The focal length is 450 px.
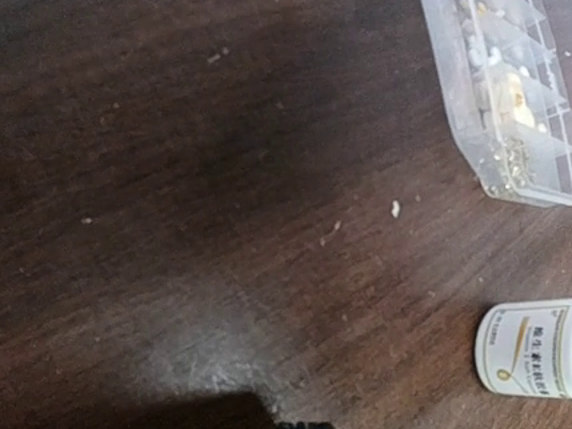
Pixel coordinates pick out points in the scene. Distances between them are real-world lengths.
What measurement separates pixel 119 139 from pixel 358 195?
6.8 cm

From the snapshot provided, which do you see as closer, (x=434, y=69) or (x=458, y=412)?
(x=458, y=412)

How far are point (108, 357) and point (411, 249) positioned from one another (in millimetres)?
93

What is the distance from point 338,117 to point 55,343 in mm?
97

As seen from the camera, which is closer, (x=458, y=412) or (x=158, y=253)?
(x=158, y=253)

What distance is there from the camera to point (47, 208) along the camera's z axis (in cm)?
8.6

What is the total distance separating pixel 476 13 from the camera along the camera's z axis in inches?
6.38

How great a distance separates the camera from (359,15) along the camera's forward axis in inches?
5.71

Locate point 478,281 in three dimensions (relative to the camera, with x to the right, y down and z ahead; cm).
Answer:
(7.0, 2.5, 15.2)

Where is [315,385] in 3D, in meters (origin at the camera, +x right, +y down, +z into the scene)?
(0.007, 0.044, 0.111)

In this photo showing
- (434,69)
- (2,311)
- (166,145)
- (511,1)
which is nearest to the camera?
(2,311)

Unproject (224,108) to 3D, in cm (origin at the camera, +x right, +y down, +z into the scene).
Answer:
(-1.6, -2.7, 11.2)

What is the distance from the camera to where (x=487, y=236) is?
0.159 m

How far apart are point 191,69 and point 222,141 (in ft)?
0.067

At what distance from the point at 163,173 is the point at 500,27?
156 mm

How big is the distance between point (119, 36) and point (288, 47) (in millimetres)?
50

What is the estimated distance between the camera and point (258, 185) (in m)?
0.113

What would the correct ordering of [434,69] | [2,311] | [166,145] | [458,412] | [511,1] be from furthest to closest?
[511,1]
[434,69]
[458,412]
[166,145]
[2,311]

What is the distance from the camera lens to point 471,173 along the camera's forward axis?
16.0 cm

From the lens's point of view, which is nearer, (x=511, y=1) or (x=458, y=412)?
(x=458, y=412)

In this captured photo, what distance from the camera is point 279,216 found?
11.4 centimetres

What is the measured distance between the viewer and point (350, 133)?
132mm

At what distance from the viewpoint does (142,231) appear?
0.315 feet
